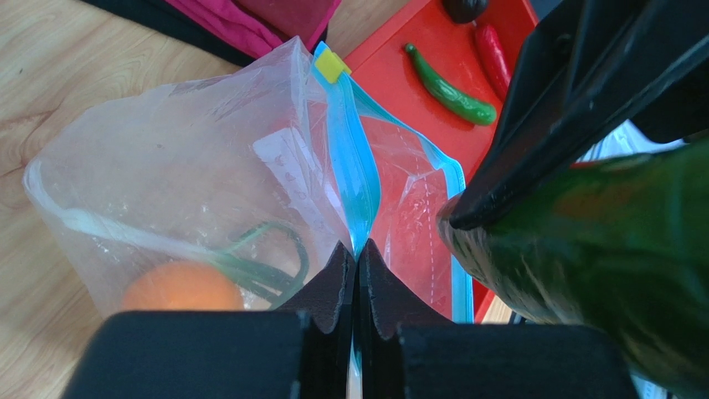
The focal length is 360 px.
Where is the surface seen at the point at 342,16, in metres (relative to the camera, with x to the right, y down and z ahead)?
(-0.020, -0.212, 0.409)

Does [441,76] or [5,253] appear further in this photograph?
[441,76]

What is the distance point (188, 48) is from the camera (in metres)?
0.31

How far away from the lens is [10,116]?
0.806 ft

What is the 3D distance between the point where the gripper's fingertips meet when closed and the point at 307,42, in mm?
244

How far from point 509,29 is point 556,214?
0.53 meters

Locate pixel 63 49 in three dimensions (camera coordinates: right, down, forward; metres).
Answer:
(-0.220, -0.114, 0.264)

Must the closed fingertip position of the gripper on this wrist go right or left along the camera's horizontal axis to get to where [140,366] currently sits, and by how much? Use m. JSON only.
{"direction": "left", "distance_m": 0.018}

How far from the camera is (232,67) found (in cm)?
33.3

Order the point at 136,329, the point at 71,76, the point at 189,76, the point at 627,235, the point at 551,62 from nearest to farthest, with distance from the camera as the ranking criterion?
the point at 136,329 < the point at 627,235 < the point at 551,62 < the point at 71,76 < the point at 189,76

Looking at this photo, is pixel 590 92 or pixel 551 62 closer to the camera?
pixel 590 92

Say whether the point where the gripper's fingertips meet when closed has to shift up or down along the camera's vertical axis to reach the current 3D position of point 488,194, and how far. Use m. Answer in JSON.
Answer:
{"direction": "up", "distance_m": 0.021}

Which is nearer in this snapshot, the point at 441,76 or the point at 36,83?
the point at 36,83

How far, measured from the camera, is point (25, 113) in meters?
0.25

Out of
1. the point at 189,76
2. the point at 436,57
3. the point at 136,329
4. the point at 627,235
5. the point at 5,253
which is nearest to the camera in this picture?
the point at 136,329

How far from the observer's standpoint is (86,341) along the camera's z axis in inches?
10.19

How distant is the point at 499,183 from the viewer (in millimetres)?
92

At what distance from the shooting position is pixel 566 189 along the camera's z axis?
8.9cm

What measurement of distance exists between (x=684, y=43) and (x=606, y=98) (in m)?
0.02

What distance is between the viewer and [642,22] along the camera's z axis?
72 millimetres

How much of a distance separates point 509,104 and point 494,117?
420mm

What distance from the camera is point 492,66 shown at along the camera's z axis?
53.1 centimetres

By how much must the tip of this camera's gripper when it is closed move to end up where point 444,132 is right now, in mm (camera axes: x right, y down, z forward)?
(116, -114, 337)

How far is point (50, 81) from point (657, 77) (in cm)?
34.6

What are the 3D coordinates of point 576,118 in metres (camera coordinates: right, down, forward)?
(0.047, -0.018, 0.077)

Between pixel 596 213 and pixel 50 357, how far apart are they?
0.33 metres
